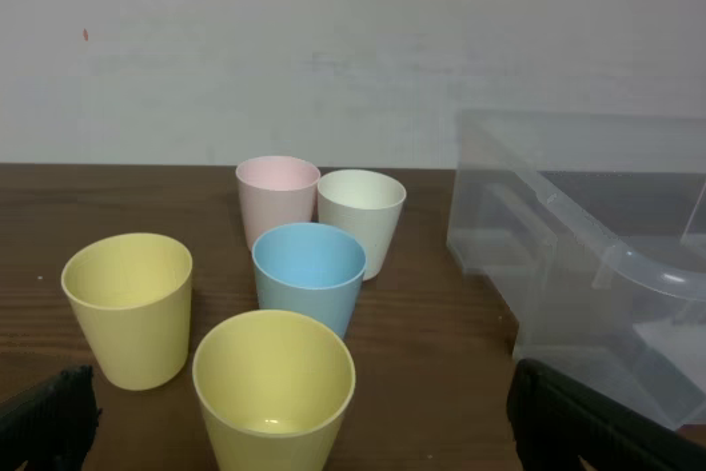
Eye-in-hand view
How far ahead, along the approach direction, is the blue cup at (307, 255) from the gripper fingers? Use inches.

8 in

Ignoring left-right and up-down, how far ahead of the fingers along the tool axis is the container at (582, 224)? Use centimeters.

15 cm

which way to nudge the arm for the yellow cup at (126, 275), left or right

left

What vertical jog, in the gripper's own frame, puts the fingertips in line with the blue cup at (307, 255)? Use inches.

3 in down

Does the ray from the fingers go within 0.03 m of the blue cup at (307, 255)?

no

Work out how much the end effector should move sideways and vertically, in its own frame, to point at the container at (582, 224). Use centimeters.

16 cm to the right; 3 cm down

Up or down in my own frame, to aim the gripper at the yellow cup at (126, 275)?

down

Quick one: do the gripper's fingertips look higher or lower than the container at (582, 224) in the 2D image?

lower

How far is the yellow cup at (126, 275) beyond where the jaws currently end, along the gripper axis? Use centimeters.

18 cm

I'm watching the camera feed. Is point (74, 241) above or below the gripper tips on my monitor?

above

